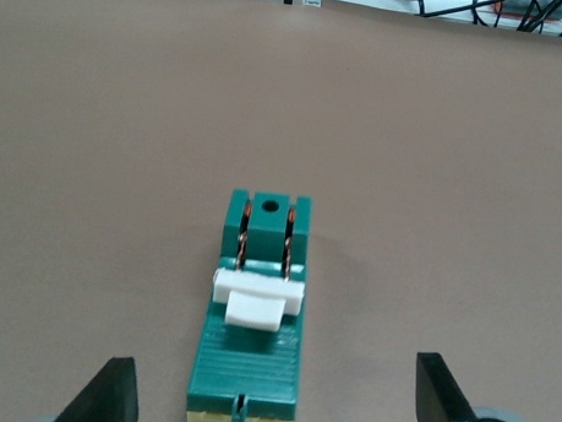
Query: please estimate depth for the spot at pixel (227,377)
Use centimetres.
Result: Roughly 18.9 cm
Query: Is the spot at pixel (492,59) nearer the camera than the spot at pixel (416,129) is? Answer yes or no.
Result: No
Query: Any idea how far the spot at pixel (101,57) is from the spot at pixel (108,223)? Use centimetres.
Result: Roughly 21.4 cm
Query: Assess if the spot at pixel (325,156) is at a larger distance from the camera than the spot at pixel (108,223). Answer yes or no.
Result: Yes
